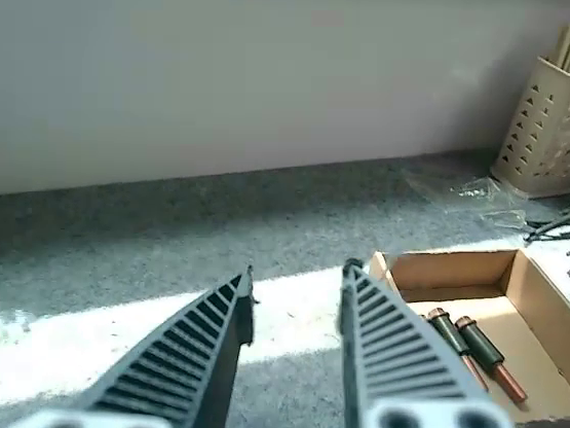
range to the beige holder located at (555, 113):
54.0 centimeters
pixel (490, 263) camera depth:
44.6 centimeters
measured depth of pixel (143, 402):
8.4 centimeters
